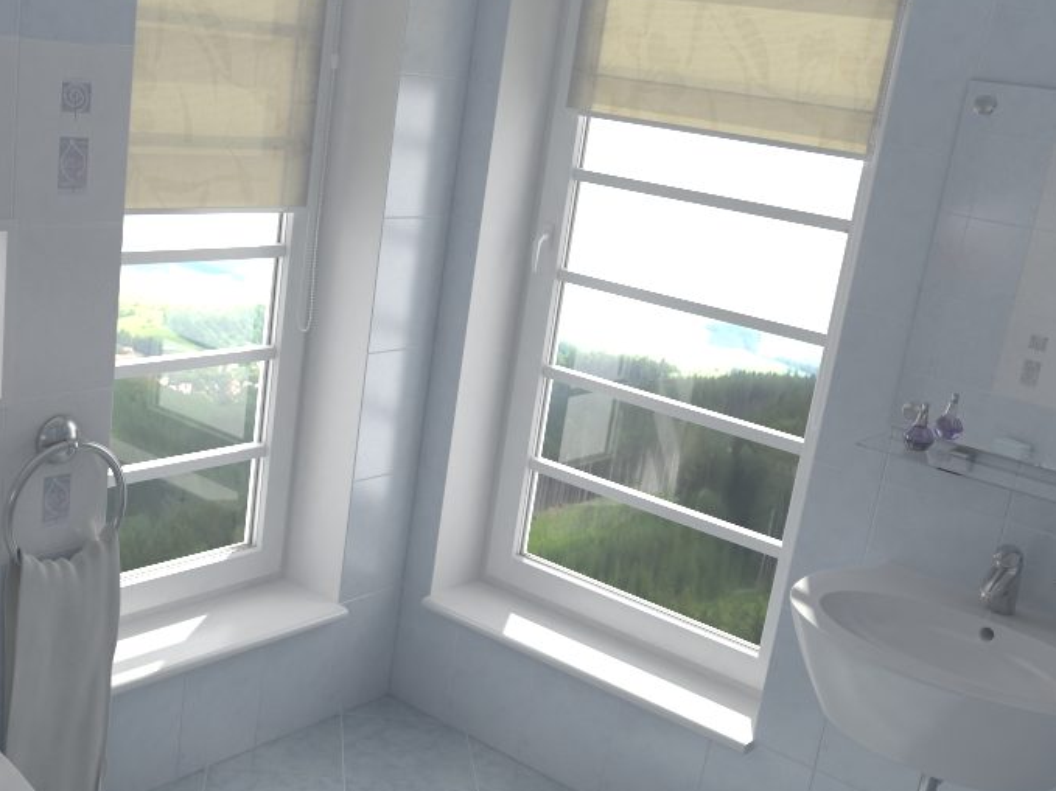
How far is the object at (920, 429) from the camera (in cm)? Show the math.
Opposite edges: (918, 403), (919, 450)
True size ≈ 9.3 cm
Size in pixels = √((919 - 918)² + (450 - 403)²) = 47 px
Focal length ≈ 1380 px
Depth = focal length · true size / size in pixels = 1380 · 9.3 / 47 = 273.1 cm
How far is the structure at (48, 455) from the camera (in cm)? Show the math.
Opposite edges: (67, 417), (16, 565)
True size ≈ 31.3 cm
Size in pixels = √((67 - 16)² + (565 - 417)²) = 157 px
Depth = focal length · true size / size in pixels = 1380 · 31.3 / 157 = 275.1 cm
